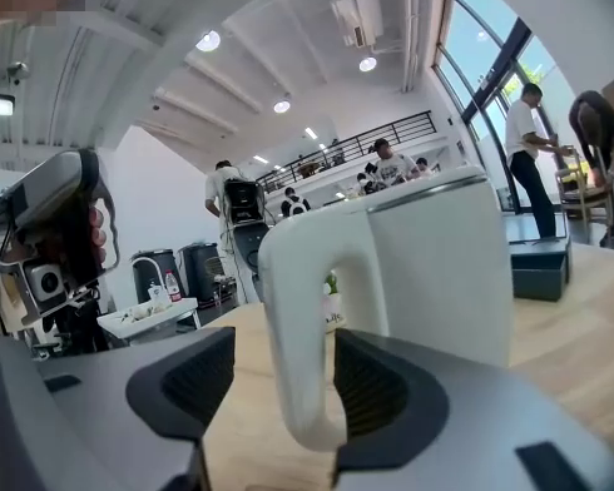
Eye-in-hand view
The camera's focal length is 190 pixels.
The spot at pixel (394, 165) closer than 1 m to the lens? no
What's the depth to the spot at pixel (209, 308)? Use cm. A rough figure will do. around 266 cm
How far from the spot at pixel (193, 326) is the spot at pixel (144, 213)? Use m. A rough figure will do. around 2.19 m
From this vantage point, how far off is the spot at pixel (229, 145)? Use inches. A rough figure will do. around 264 in
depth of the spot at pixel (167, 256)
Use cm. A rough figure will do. around 224 cm
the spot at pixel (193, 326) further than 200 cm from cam no
